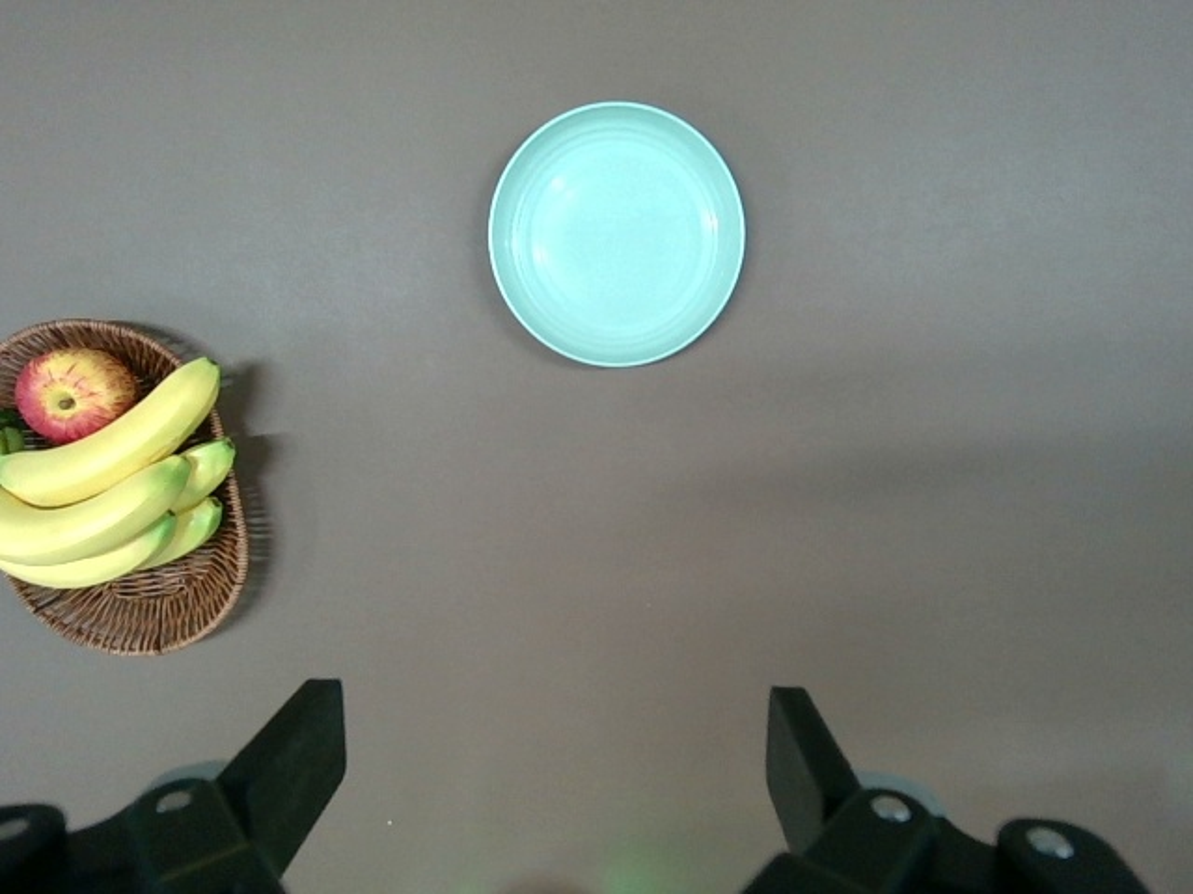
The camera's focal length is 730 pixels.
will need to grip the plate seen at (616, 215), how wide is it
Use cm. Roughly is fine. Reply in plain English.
The span of the plate seen at (616, 215) from edge to edge is 20 centimetres.
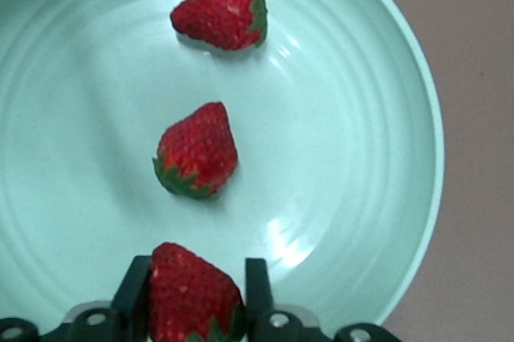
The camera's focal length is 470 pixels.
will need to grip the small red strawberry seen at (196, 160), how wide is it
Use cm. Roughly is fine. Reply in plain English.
The span of the small red strawberry seen at (196, 160) from edge to edge is 3 centimetres.
